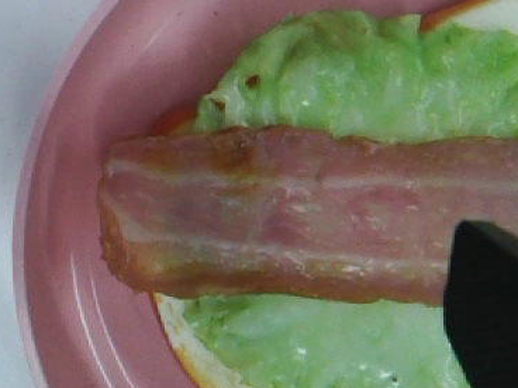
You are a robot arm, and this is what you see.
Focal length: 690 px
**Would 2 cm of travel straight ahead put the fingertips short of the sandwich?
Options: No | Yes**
Yes

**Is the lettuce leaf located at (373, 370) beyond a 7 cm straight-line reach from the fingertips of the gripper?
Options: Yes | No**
Yes

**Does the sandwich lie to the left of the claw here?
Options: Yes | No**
No

